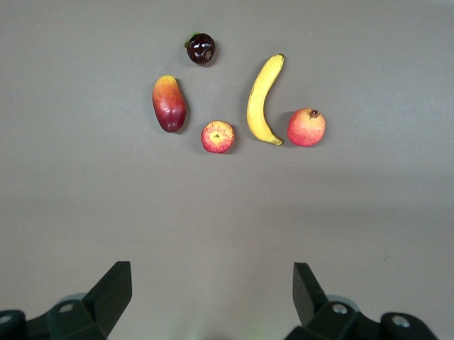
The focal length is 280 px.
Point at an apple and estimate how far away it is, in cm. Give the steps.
Location: (306, 123)
Edge pixels: (306, 108), (306, 146)
Span in pixels = 146 - 108 = 38 px
True span ≈ 7.7 cm
Depth = focal length · true span / span in pixels = 280 · 7.7 / 38 = 56.7 cm
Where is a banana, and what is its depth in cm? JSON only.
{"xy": [259, 127], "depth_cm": 58.7}
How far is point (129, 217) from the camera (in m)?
0.680
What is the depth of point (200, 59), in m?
0.575
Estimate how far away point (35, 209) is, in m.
0.695
